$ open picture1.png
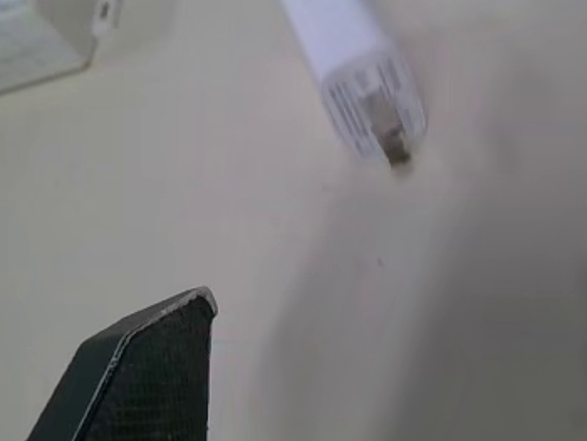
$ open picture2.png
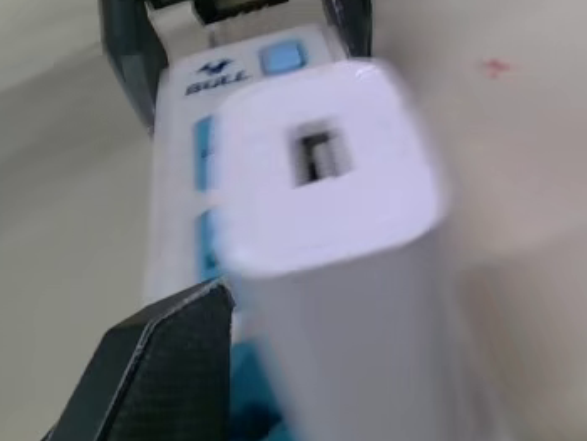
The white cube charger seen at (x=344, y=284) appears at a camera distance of 7.1 cm.
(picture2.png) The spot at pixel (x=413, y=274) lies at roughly 7.3 cm from the camera.
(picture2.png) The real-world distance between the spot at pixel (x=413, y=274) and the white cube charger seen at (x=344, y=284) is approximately 0.8 cm.
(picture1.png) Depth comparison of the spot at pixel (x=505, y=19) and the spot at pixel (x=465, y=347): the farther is the spot at pixel (x=505, y=19).
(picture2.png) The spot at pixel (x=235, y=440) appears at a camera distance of 9.3 cm.
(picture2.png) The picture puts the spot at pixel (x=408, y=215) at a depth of 7.2 cm.
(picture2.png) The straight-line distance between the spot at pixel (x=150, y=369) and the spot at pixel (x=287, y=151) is 3.1 cm.
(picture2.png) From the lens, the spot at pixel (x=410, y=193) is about 7.5 cm away.
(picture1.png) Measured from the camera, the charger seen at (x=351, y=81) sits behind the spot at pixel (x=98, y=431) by 9.1 cm.
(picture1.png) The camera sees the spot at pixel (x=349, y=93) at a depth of 16.0 cm.
